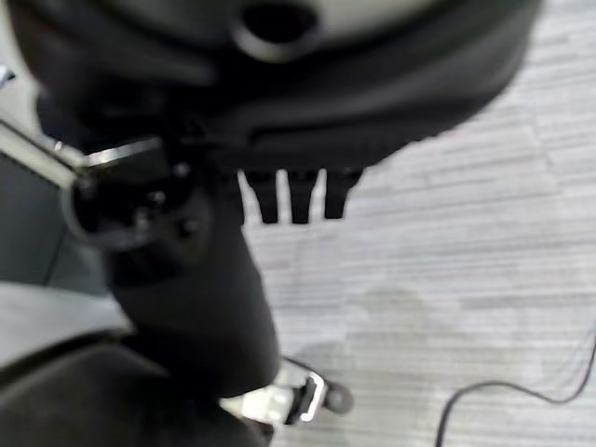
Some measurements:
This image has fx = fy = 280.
- distant one of pixel (240, 222), pixel (462, 289): pixel (462, 289)
- distant one of pixel (321, 295), pixel (94, 316): pixel (321, 295)
- distant one of pixel (399, 156), pixel (250, 166): pixel (399, 156)
- depth to pixel (516, 255): 0.600 m
